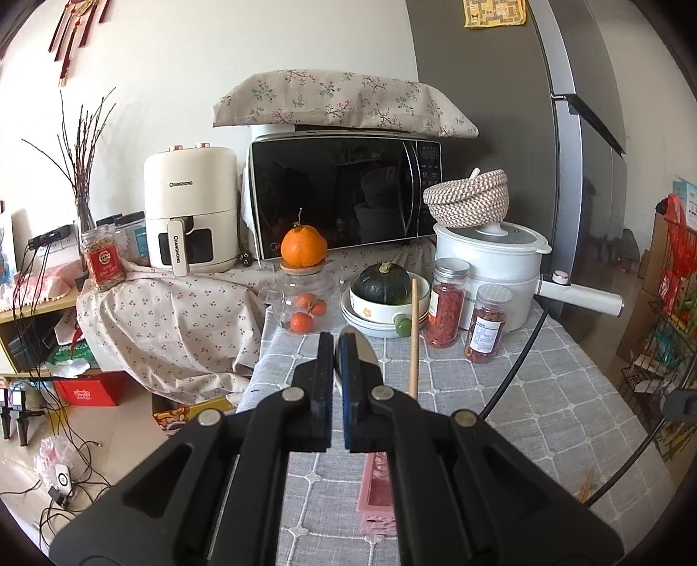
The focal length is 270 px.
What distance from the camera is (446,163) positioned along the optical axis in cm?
77.2

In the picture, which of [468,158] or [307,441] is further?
[468,158]

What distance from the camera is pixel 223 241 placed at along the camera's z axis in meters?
0.55

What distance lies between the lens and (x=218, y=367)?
1.853 ft

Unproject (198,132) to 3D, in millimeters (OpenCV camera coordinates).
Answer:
(-414, -425, 644)

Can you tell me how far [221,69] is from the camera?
1.945 ft

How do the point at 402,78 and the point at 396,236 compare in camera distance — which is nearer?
the point at 396,236

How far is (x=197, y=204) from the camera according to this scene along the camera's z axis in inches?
19.40

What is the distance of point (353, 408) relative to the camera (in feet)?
0.23

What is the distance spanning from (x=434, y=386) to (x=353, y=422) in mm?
327

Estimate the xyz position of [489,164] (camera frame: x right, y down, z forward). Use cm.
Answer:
(42.6, -30.4, 61.6)

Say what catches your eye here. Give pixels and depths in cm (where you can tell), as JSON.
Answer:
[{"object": "basket", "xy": [377, 492]}, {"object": "microwave", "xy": [344, 196], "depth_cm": 54.4}, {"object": "white spoon", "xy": [362, 348], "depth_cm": 10.4}]

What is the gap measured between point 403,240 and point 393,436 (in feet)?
2.07

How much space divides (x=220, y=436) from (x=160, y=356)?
1.916 ft

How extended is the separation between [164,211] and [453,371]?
0.62 m

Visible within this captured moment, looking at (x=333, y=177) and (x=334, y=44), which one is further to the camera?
(x=334, y=44)

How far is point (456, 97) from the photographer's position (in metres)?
0.64

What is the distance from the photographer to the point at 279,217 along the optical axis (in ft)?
1.67
